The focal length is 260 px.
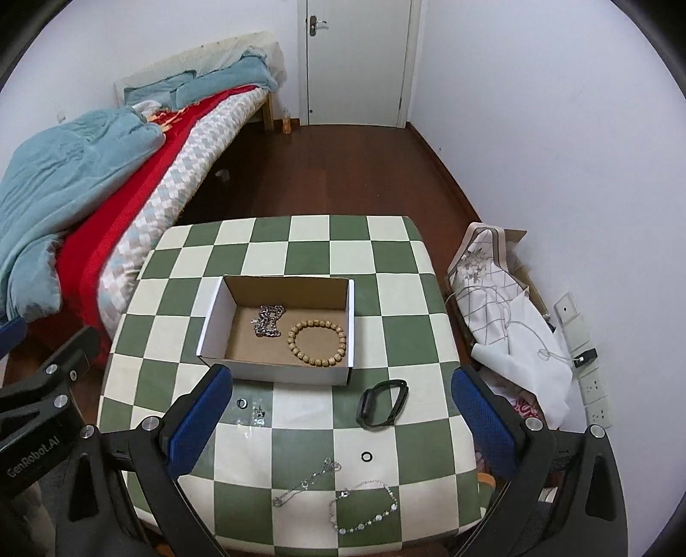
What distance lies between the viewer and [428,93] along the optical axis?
4.809 feet

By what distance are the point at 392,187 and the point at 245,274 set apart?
4.003ft

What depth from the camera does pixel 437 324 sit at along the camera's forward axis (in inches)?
15.24

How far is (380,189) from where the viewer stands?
4.585 feet

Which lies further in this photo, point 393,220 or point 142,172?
point 142,172

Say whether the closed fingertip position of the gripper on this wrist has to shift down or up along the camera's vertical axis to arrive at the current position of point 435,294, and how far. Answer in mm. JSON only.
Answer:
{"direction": "up", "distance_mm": 31}

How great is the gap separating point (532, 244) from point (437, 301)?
69.4cm

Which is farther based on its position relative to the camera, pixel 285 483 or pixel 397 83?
pixel 397 83

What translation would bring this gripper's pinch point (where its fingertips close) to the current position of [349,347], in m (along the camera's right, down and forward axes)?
(0.007, 0.025, 0.156)

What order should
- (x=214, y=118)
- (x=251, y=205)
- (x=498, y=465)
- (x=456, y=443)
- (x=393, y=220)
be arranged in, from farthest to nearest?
(x=251, y=205) → (x=214, y=118) → (x=393, y=220) → (x=456, y=443) → (x=498, y=465)

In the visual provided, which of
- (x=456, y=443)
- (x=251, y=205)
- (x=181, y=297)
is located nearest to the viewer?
(x=456, y=443)

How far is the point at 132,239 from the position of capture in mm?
468

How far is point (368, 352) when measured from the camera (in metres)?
0.359

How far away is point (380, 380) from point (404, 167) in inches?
62.95

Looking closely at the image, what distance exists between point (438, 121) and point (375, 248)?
5.144 feet

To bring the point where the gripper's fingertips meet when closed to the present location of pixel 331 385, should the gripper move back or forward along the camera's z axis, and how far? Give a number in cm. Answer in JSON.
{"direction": "forward", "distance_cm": 20.0}

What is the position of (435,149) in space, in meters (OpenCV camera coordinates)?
(0.661, -0.997, 1.588)

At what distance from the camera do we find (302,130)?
6.349 feet

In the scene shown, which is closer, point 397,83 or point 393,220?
point 393,220

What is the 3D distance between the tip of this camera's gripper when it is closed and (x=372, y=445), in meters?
0.220

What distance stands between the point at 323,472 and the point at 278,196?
1323 millimetres

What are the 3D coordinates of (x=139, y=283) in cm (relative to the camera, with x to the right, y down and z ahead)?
(-40.1, -1.6, 41.2)

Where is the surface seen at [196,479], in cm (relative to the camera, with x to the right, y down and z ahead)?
(-18.7, 24.2, 23.7)

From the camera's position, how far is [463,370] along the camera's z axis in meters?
0.095

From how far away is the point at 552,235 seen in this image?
67.4 cm

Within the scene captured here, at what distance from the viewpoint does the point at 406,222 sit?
0.526 meters

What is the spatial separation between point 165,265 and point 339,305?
35.8cm
